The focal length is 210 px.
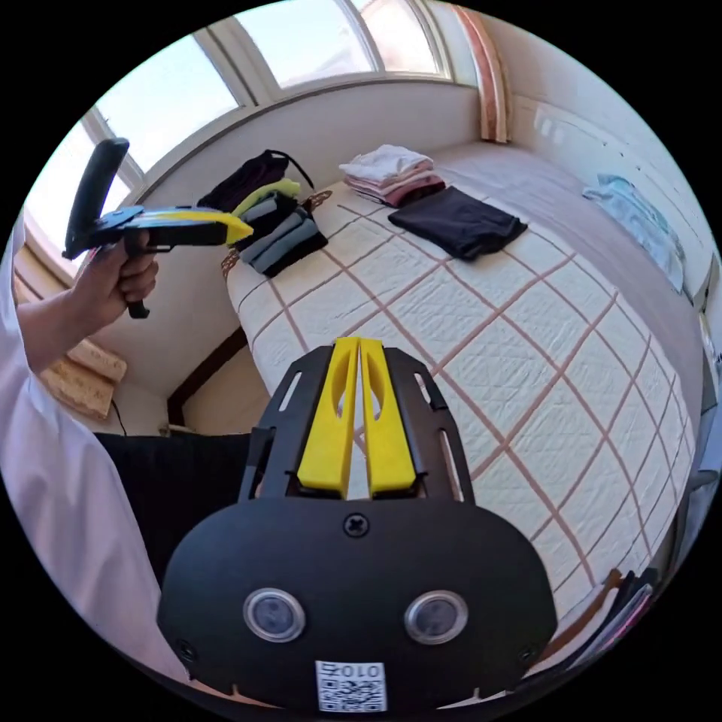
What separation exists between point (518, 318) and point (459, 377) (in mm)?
179

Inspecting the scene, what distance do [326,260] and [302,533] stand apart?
572 millimetres

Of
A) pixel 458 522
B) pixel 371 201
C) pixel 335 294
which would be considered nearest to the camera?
pixel 458 522

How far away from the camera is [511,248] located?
0.393 meters

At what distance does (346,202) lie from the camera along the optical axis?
617mm

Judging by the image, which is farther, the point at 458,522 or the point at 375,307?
the point at 375,307

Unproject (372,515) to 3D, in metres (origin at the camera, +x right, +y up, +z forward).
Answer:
(0.003, -0.038, 0.046)

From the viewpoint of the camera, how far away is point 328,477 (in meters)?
0.060

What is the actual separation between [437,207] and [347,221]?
0.908 feet

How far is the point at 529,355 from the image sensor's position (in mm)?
304

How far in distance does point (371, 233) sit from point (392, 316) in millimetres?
295

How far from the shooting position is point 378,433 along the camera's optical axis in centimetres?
7.3

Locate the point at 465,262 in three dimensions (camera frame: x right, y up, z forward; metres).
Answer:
(0.233, 0.234, 0.404)

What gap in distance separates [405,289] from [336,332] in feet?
0.554

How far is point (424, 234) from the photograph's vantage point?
1.478ft

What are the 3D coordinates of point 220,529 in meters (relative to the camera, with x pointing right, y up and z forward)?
(-0.038, -0.044, 0.038)

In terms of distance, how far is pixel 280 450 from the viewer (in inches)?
2.58

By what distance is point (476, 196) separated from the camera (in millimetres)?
492

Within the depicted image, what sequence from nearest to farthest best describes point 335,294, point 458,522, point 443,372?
point 458,522
point 443,372
point 335,294

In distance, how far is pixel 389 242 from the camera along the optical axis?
48.1 cm

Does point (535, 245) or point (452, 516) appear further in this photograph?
point (535, 245)

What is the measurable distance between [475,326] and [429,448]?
0.352 meters

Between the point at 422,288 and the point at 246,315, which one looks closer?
the point at 422,288
